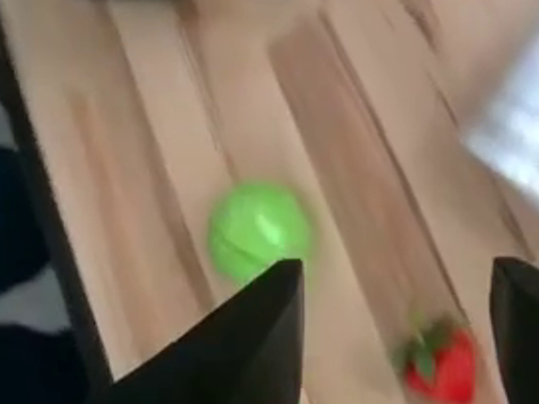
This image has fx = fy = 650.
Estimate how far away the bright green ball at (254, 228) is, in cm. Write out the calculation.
Real size ≈ 4.7 cm
Endpoints: (208, 250), (301, 208)
Apparent size = √((301 - 208)² + (250 - 208)²) = 102 px
Distance = focal length × real size / apparent size = 650 × 4.7 / 102 = 30.0 cm
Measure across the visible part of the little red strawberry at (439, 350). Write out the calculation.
Real size ≈ 3.9 cm
Endpoints: (436, 402), (441, 316)
Apparent size = √((441 - 436)² + (402 - 316)²) = 86 px
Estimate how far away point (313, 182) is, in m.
0.33
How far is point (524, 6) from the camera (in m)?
0.27
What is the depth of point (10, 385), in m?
0.58
